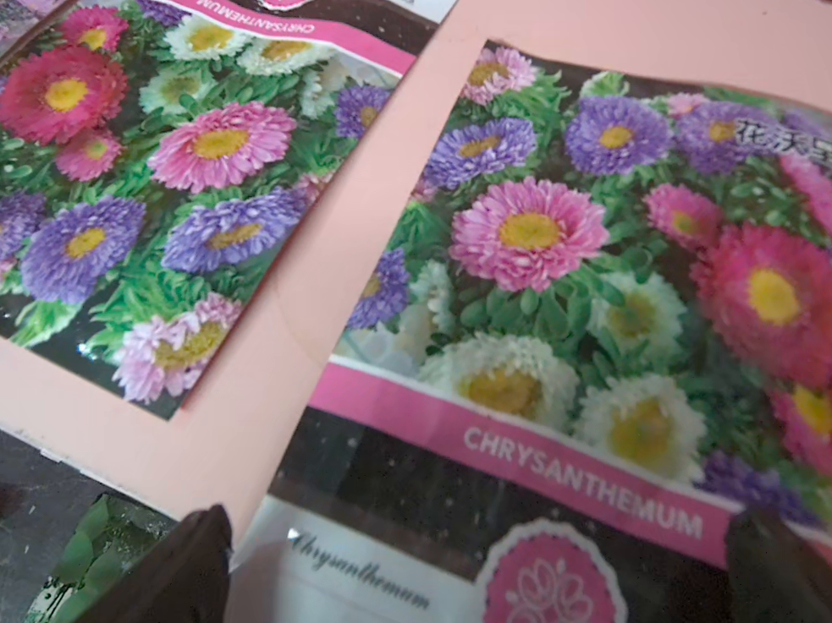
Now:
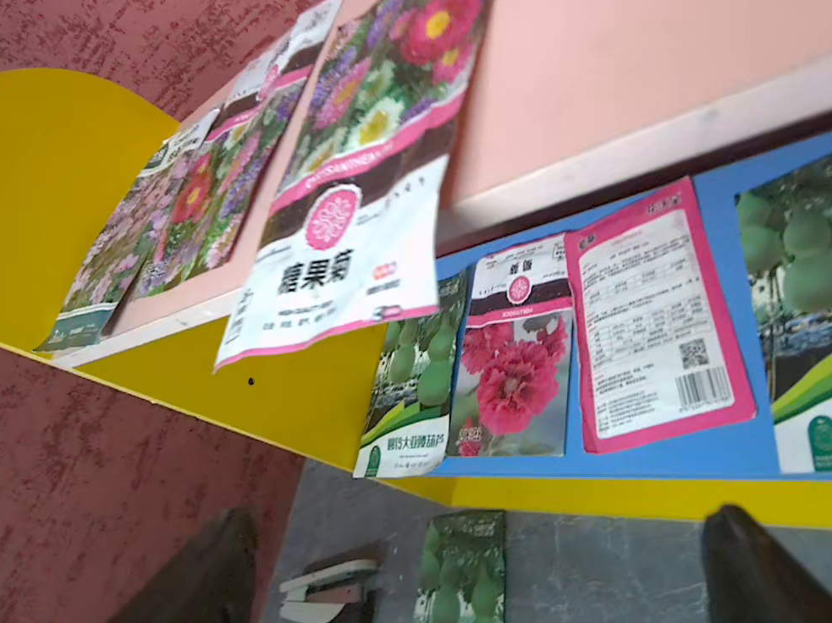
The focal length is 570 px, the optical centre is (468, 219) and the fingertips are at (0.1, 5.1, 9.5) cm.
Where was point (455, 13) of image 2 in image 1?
[812, 309]
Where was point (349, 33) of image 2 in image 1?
[514, 76]
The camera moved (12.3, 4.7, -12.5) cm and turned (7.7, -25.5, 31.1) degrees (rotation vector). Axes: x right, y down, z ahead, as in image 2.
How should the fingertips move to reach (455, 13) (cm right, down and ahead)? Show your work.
Match in image 1: (812, 309)
Lens distortion: small
Without the rotation = (812, 309) rotated by (-7.7, 25.5, -31.1) degrees = (1348, 61)
Parallax in x = 1348 − 455 = 893 px
Pixels from centre = 1348 − 468 = 880 px
Depth = (focal length × move right − pixels from centre × move ahead) / parallax = (570 × 12.3 − 880 × (-12.5)) / 893 = (7011 − (-11000)) / 893 = 18011 / 893 = 20.2 cm
Right of the camera ≈ -0.4 cm
Down from the camera ≈ -6.8 cm
Offset = (right, down, depth) − fingertips = (-0.4, -6.8, 20.2) − (0.1, 5.1, 9.5) = (-0.5, -11.9, 10.7) cm
Between the fingers? no
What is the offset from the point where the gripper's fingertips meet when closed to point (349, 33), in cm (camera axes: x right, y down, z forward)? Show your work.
Match in image 1: (514, 76)
Lens distortion: small
Without the rotation = (514, 76) rotated by (-7.7, 25.5, -31.1) degrees = (706, 66)
Parallax in x = 706 − 349 = 357 px
Pixels from centre = 706 − 468 = 238 px
Depth = (focal length × move right − pixels from centre × move ahead) / parallax = (570 × 12.3 − 238 × (-12.5)) / 357 = (7011 − (-2975)) / 357 = 9986 / 357 = 28.0 cm
Right of the camera ≈ -5.8 cm
Down from the camera ≈ -8.5 cm
Offset = (right, down, depth) − fingertips = (-5.8, -8.5, 28.0) − (0.1, 5.1, 9.5) = (-5.9, -13.6, 18.5) cm
Between the fingers? no
